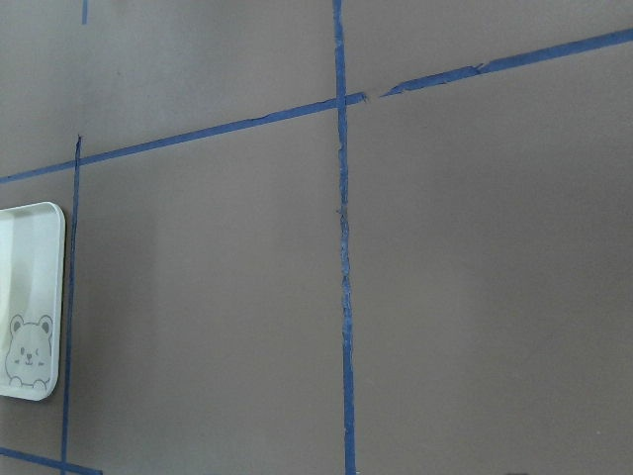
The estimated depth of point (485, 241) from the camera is 0.377 metres.
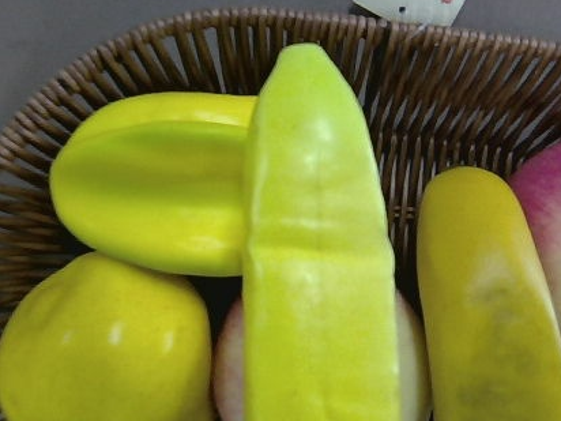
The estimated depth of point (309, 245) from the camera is 0.137 metres.
